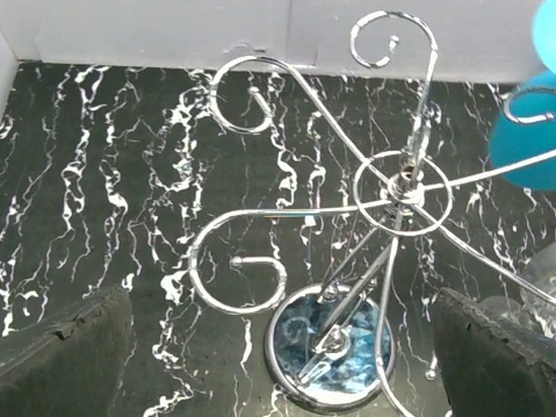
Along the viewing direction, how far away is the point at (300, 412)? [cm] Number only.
51.9
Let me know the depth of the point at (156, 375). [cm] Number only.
53.3
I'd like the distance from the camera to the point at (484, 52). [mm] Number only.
753
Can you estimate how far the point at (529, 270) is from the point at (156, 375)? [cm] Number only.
39.9
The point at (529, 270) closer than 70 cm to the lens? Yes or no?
Yes
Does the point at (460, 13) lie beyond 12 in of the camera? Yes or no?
Yes
